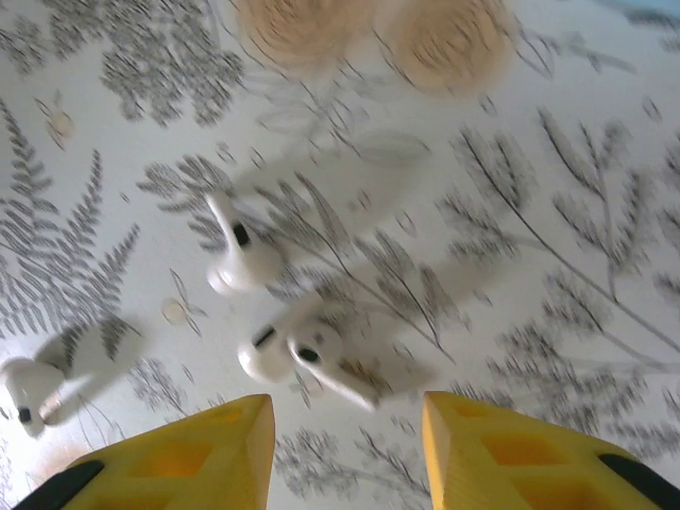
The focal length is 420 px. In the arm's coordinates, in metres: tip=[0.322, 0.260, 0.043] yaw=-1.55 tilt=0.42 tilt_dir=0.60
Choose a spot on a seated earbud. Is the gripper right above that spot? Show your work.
Seated earbud: pixel (251, 265)
Where the gripper would land: (371, 365)
Gap right in the image ≈ -0.031 m
Gap up in the image ≈ 0.031 m
Image right, in the arm's axes = (cos(yaw), sin(yaw)) = (cos(-1.55), sin(-1.55)) = (0.021, -1.000)
Image up, in the arm's axes = (-sin(yaw), cos(yaw)) = (1.000, 0.021)
Move = gap right · image right + gap up · image up = -0.031 · (0.021, -1.000) + 0.031 · (1.000, 0.021) = (0.030, 0.032) m
Target = tip + move = (0.322, 0.260) + (0.030, 0.032) = (0.352, 0.292) m
Length of the move = √(0.030² + 0.032²) = 0.044 m
Lined up (within 0.02 m)? 0.044 ≥ 0.02, so no
